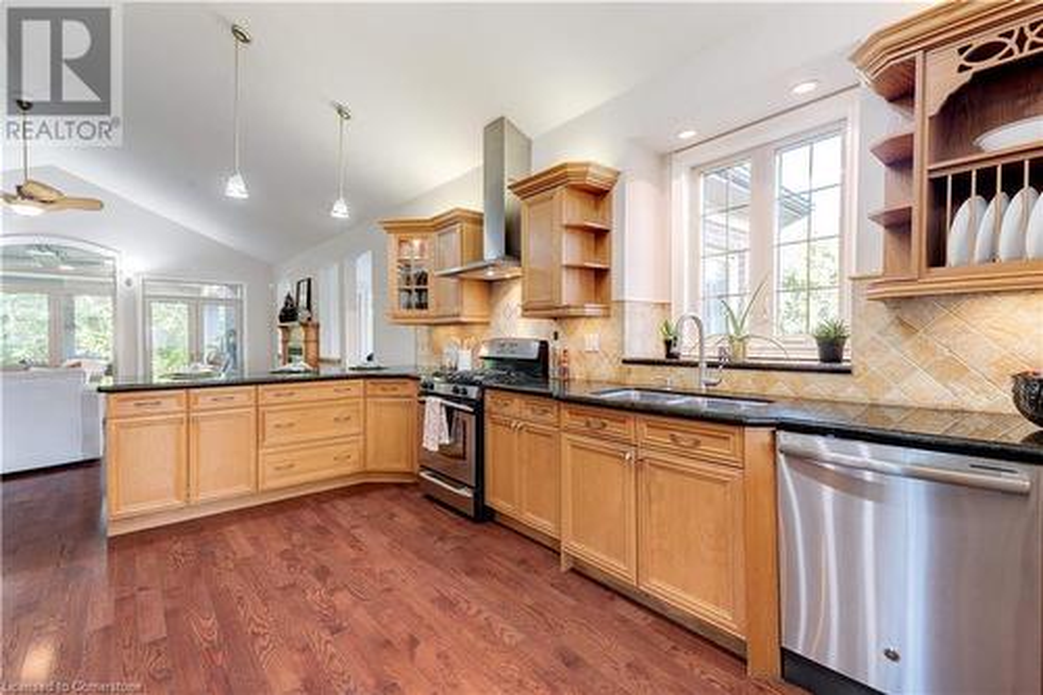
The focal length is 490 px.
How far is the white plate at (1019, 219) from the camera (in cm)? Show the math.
Edges: (1025, 187), (1009, 260)
Actual size ≈ 24.0 cm
Size in pixels = √((1025 - 1009)² + (260 - 187)²) = 75 px
Distance = focal length · actual size / size in pixels = 490 · 24.0 / 75 = 156.8 cm
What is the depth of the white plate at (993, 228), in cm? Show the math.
Edges: (998, 193), (981, 263)
Actual size ≈ 24.0 cm
Size in pixels = √((998 - 981)² + (263 - 193)²) = 72 px
Distance = focal length · actual size / size in pixels = 490 · 24.0 / 72 = 163.3 cm
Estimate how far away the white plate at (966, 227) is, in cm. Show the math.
Edges: (973, 196), (954, 266)
Actual size ≈ 25.0 cm
Size in pixels = √((973 - 954)² + (266 - 196)²) = 73 px
Distance = focal length · actual size / size in pixels = 490 · 25.0 / 73 = 167.8 cm
